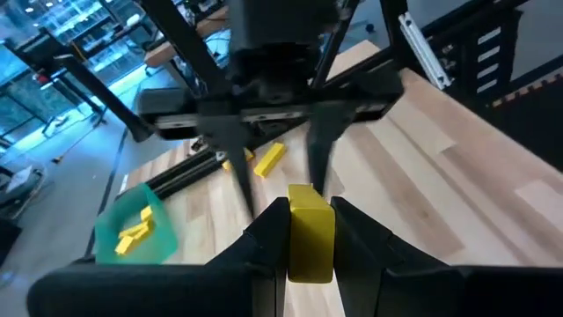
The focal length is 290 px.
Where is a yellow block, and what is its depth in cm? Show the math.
Pixel: (276, 151)
Endpoints: (258, 175), (282, 144)
Apparent size = sqrt((282 - 258)**2 + (175 - 144)**2) = 39 px
Physical size ~ 8.0 cm
Depth = focal length * physical size / apparent size = 290 * 8.0 / 39 = 59.5 cm
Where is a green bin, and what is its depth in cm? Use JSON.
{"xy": [157, 247], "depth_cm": 50.6}
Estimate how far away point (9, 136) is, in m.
4.110
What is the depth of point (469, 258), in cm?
31.6
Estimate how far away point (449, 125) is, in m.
0.445
